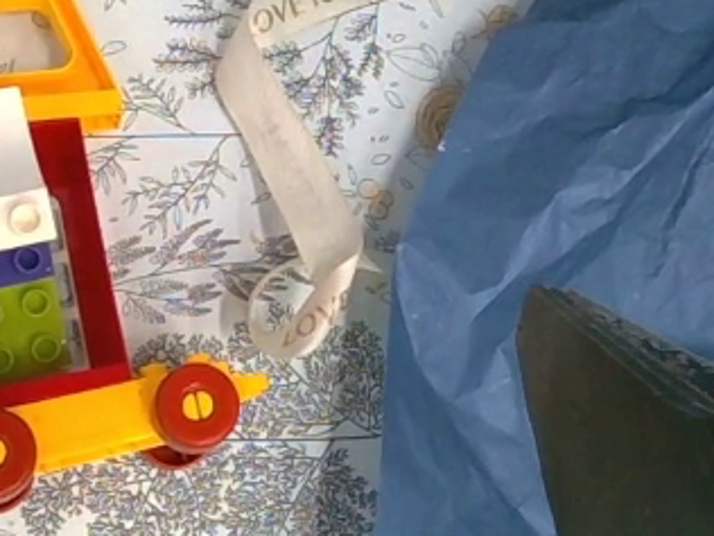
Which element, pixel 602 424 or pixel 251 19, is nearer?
pixel 602 424

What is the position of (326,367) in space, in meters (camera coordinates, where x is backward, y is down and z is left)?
(-0.384, 0.038, 0.013)

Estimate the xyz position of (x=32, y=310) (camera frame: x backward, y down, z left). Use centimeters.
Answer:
(-32.2, 1.5, 11.0)

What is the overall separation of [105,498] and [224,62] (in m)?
0.172

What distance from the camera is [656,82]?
393mm

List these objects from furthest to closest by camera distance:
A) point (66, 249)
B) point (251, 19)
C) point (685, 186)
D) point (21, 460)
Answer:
point (685, 186) > point (251, 19) > point (66, 249) > point (21, 460)

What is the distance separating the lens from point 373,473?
0.384 metres

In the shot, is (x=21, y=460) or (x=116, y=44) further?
(x=116, y=44)

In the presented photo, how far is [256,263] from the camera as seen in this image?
38.1 cm

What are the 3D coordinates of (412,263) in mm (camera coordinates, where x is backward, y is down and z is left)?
(-375, -2, -20)

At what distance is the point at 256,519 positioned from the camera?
36.5 cm

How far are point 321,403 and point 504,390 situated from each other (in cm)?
7.5

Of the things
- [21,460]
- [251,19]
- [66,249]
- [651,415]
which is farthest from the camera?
[251,19]

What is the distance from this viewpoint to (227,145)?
385mm

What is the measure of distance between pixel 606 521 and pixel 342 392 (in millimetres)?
270

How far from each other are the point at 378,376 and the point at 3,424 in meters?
0.155

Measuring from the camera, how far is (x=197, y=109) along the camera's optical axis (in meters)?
0.383

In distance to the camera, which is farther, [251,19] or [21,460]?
[251,19]

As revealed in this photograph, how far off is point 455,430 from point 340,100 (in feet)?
0.463

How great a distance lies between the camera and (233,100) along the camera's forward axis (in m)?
0.380

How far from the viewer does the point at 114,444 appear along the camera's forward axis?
11.99 inches

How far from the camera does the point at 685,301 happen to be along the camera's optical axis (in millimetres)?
437
